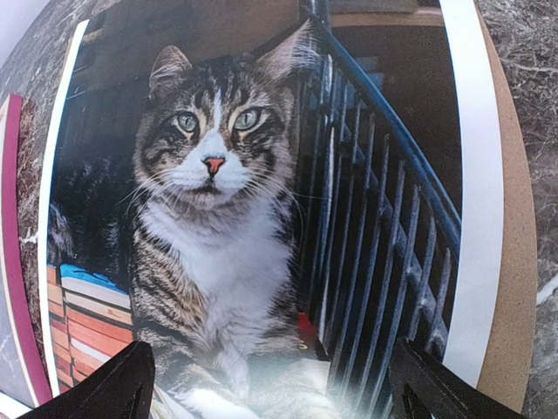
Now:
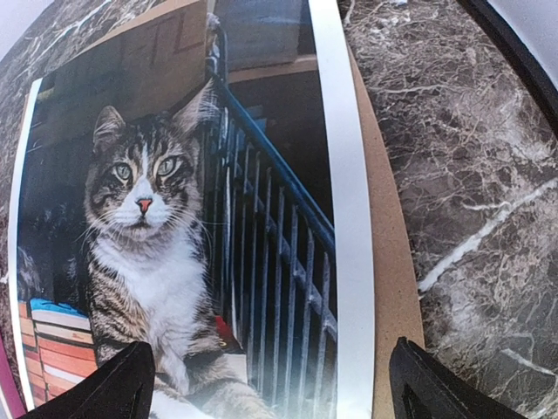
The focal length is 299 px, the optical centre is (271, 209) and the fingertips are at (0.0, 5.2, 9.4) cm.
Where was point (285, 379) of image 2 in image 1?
[373, 394]
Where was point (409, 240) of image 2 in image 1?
[536, 245]
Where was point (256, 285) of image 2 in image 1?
[358, 280]
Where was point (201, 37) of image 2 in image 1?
out of view
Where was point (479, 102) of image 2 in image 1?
out of view
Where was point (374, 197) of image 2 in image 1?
[507, 189]
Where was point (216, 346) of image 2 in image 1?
[293, 348]
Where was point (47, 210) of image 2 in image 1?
[87, 165]
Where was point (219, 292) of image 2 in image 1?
[307, 285]
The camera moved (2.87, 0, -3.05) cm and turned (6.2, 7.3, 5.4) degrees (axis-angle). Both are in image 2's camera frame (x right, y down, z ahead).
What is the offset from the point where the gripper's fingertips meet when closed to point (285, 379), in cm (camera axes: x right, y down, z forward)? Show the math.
Match in image 1: (373, 394)
Lens distortion: too large to triangulate
Depth ≈ 12.6 cm
Right of the camera ≈ 0.7 cm
Down from the camera ≈ 8.0 cm
Offset = (right, down, depth) − fingertips = (0.7, 8.0, 12.6) − (0.0, 5.2, 9.4) = (0.7, 2.8, 3.2) cm
If I closed now, would that point be between the fingertips? no
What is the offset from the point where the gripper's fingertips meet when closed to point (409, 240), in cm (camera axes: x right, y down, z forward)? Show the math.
Match in image 1: (536, 245)
Lens distortion: too large to triangulate
Depth ≈ 12.6 cm
Right of the camera ≈ 6.3 cm
Down from the camera ≈ 1.4 cm
Offset = (right, down, depth) − fingertips = (6.3, 1.4, 12.6) − (0.0, 5.2, 9.4) = (6.3, -3.8, 3.2) cm
If I closed now, would that point be between the fingertips? no
